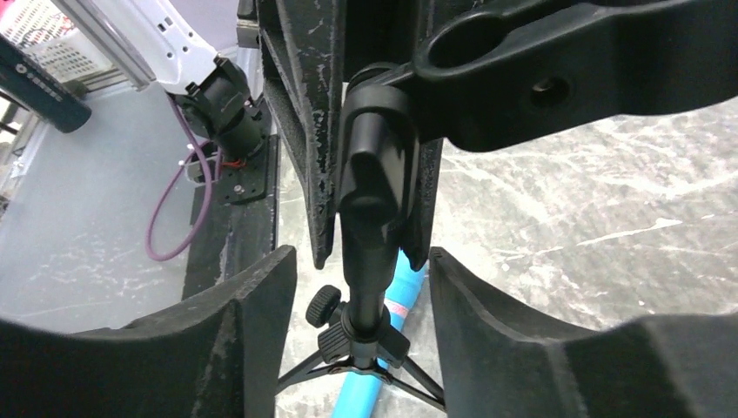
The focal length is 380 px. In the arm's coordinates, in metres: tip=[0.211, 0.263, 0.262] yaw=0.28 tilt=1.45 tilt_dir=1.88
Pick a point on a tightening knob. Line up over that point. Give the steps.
Tightening knob: pixel (326, 300)
Going straight down, the gripper lands at: (361, 254)
Offset right in the image ~ -0.028 m
Offset up in the image ~ -0.002 m
Image right, in the arm's axes = (cos(yaw), sin(yaw)) = (cos(0.28), sin(0.28)) = (0.961, 0.276)
Image up, in the arm's axes = (-sin(yaw), cos(yaw)) = (-0.276, 0.961)
Move = offset right * image right + offset up * image up = -0.028 * (0.961, 0.276) + (-0.002) * (-0.276, 0.961) = (-0.026, -0.010) m
Goal = tip + move = (0.211, 0.263) + (-0.026, -0.010) = (0.185, 0.253) m
Distance to move = sqrt((-0.026)**2 + (-0.010)**2) = 0.028 m
Lined up to begin with (within 0.02 m)? 0.028 >= 0.02, so no
